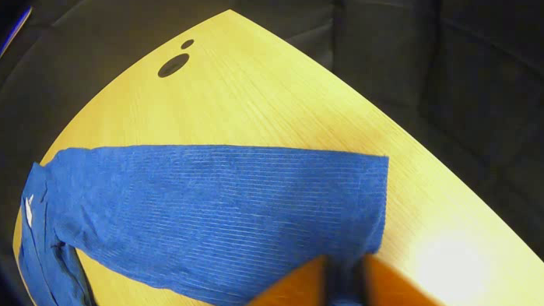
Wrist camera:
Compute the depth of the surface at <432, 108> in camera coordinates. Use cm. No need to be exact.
~53 centimetres.
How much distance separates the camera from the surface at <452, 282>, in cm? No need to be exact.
~11 centimetres.
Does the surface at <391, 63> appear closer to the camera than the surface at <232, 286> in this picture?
No.
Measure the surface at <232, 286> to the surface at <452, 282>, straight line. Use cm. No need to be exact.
~14 centimetres.
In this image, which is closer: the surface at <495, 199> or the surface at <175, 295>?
The surface at <175, 295>.
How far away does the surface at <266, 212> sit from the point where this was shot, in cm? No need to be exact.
~17 centimetres.
